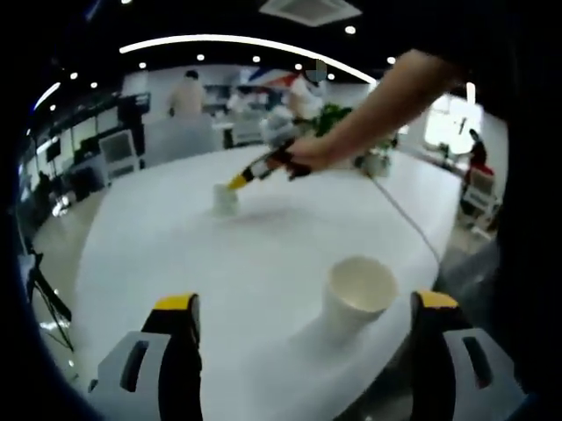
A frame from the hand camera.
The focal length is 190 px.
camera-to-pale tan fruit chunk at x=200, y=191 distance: Not visible
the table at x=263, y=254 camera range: 0.34 metres
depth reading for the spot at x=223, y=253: 0.33 metres
